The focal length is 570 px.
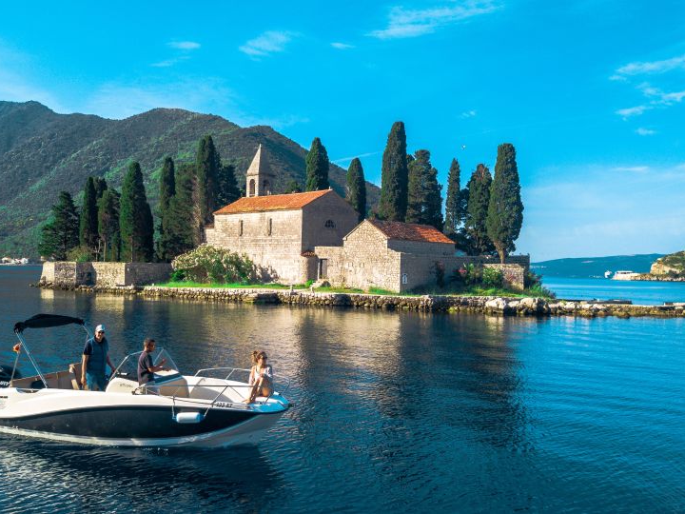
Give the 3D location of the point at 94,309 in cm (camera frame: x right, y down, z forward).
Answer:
(-1770, 377, 4000)

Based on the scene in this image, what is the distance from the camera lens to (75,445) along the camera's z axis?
11.7 metres

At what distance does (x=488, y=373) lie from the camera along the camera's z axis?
20.5m

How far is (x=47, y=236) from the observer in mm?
72100

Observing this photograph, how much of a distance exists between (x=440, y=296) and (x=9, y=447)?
36434mm

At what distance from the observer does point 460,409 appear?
607 inches

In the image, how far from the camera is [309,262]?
5279cm

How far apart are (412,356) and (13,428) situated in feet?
49.0

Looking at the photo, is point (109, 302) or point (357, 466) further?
point (109, 302)

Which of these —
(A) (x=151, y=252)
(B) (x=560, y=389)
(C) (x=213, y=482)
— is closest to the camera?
(C) (x=213, y=482)

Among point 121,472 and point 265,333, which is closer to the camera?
point 121,472

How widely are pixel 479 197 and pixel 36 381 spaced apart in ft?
180

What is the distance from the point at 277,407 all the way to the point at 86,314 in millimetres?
29924

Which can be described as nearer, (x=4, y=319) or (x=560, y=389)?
(x=560, y=389)

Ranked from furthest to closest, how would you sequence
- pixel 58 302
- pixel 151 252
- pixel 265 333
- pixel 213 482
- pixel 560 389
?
pixel 151 252, pixel 58 302, pixel 265 333, pixel 560 389, pixel 213 482

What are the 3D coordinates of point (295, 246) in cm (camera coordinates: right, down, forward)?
(-444, -102, 5341)

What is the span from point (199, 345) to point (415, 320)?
1694 centimetres

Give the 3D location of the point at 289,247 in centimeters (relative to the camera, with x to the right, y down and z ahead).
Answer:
(-501, -94, 5385)

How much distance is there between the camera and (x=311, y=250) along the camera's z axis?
176 ft

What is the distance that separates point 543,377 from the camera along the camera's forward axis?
20191 mm

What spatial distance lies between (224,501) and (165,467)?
194cm

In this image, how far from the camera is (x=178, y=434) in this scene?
37.1 feet

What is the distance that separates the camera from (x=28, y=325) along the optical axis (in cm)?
1315
